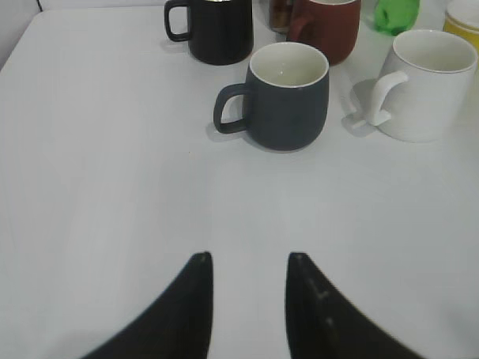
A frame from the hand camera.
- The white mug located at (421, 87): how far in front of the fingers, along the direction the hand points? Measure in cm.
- Approximately 27.7 centimeters
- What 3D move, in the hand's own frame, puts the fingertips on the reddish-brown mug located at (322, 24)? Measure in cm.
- 9.5 centimeters right, 7.5 centimeters up, 40.6 centimeters forward
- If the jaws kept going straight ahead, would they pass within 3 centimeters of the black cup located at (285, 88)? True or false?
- False
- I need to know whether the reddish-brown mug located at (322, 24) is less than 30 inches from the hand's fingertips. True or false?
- True
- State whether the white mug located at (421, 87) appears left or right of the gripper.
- Right
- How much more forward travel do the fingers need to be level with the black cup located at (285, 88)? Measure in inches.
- Approximately 10.0 inches
